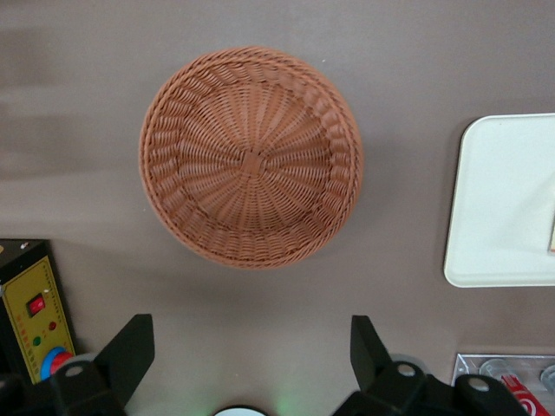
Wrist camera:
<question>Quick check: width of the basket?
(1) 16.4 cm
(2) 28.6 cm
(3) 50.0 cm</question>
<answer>(2) 28.6 cm</answer>
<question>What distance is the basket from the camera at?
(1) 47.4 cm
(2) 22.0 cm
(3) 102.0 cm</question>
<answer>(1) 47.4 cm</answer>
